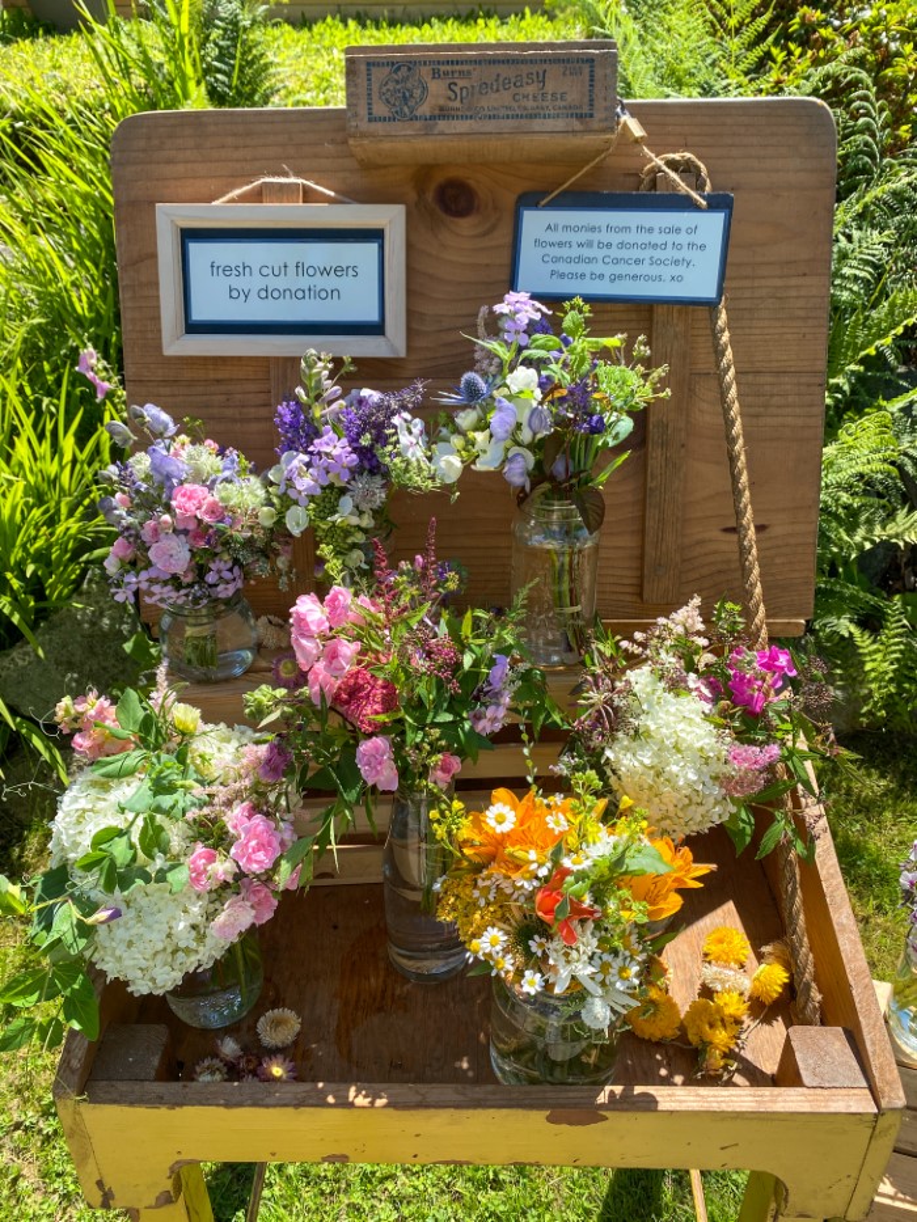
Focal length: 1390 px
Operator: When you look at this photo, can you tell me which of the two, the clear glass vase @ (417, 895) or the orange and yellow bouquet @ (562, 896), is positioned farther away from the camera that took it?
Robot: the clear glass vase
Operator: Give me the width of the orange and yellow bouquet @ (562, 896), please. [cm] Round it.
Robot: 18 cm
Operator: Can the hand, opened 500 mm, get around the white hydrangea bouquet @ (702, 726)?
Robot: yes
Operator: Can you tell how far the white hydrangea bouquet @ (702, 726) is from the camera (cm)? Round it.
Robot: 110 cm
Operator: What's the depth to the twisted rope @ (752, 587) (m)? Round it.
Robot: 1.24 m
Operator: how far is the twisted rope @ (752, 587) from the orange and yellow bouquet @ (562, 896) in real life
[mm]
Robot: 389 mm
